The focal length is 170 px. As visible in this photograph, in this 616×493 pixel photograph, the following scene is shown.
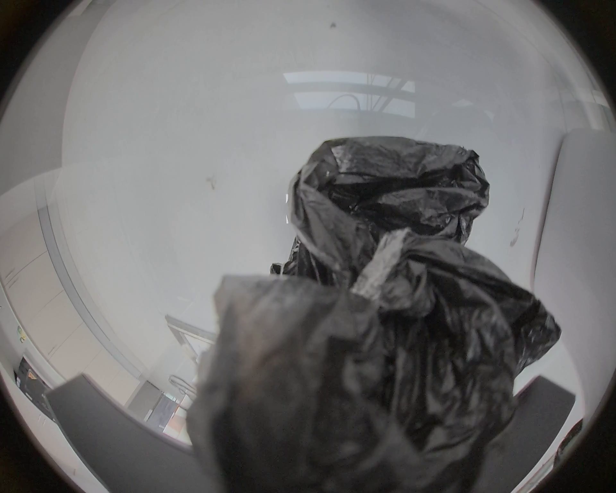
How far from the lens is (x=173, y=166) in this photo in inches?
8.72

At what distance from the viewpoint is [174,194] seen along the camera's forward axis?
23.8 cm

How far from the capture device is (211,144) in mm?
235

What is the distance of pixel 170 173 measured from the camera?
0.734 feet

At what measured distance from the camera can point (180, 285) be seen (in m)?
0.304

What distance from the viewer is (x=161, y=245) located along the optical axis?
0.286 metres

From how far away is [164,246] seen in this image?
0.935 ft
